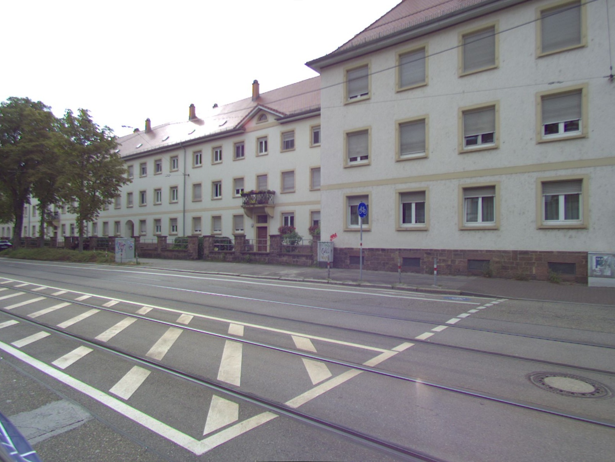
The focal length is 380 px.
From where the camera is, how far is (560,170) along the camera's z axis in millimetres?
13496

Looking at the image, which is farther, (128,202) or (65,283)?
(128,202)

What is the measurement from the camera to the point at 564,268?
1338cm

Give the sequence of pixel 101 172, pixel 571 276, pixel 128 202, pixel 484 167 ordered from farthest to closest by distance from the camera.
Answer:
pixel 128 202 > pixel 101 172 > pixel 484 167 > pixel 571 276

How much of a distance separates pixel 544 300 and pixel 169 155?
34.5 metres

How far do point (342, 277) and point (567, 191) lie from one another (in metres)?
8.68

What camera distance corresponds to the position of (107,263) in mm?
23994

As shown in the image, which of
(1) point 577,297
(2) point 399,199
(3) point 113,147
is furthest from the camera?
(3) point 113,147

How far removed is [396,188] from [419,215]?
1.52 m

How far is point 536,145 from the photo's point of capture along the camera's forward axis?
1392 cm

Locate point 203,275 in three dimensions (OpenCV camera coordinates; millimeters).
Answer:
(-5020, 2086, 18402)

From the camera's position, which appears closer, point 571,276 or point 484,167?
point 571,276

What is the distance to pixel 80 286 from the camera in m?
12.7

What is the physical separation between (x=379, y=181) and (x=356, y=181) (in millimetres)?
1179

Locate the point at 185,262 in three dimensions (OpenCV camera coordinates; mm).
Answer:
(-8257, 2089, 25716)

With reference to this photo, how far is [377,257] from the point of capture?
17386 millimetres

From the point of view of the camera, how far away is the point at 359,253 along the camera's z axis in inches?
709

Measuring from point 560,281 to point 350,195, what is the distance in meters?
9.00

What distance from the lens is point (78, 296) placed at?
1034 centimetres

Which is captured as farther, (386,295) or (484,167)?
(484,167)

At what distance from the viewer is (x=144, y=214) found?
39897mm

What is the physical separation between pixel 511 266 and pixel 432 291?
388cm

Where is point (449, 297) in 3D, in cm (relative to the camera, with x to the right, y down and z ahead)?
(437, 198, 1191)
